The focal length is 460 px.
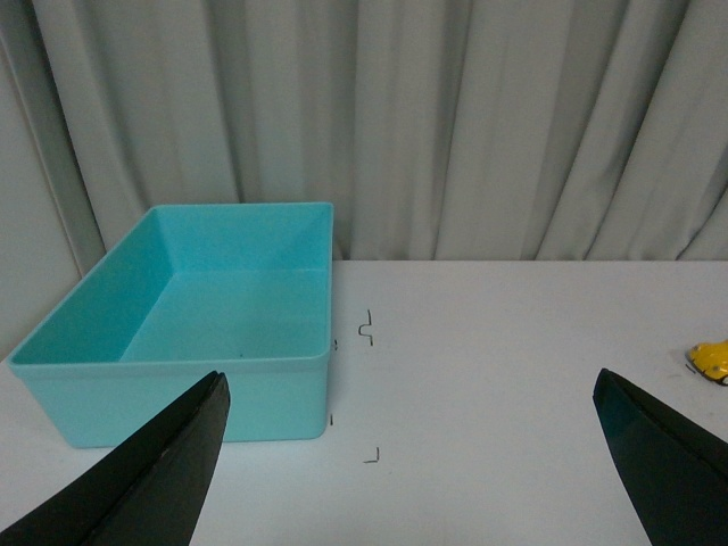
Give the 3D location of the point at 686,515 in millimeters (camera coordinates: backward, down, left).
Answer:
(-76, 40, -55)

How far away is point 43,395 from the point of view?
13.70 inches

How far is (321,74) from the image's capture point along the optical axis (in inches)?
21.10

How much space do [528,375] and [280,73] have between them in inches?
17.18

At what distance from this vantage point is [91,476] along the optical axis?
68 millimetres

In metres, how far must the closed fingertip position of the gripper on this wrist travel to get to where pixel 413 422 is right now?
0.337

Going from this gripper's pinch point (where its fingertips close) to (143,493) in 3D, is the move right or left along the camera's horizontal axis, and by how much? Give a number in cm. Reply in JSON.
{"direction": "left", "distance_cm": 4.2}

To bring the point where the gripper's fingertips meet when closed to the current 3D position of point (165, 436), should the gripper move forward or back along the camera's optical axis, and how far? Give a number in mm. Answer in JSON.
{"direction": "back", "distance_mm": 25}

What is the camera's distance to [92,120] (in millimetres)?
533

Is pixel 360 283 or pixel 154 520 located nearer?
pixel 154 520

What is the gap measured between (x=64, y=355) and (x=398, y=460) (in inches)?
12.03

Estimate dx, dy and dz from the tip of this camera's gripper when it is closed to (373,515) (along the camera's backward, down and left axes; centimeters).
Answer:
(-24.0, 15.7, 0.1)

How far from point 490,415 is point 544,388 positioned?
0.243 feet

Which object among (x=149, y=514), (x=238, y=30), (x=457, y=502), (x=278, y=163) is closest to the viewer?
(x=149, y=514)

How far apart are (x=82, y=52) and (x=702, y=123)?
0.734 metres

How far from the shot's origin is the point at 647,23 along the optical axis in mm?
508

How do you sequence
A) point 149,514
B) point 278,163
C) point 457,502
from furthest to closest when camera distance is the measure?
point 278,163 > point 457,502 > point 149,514

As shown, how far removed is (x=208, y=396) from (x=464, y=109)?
53.0 centimetres

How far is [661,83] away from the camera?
1.765ft

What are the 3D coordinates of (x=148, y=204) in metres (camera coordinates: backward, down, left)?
(-0.611, -0.102, 0.291)

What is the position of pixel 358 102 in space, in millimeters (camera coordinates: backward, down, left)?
(-544, -212, 6)

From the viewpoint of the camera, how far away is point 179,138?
1.825 ft

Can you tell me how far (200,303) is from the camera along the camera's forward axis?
1.899 feet

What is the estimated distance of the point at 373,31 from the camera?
0.497 meters

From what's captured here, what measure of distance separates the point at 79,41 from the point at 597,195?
661mm

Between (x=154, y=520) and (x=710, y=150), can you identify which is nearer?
(x=154, y=520)

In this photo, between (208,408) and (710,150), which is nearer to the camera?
(208,408)
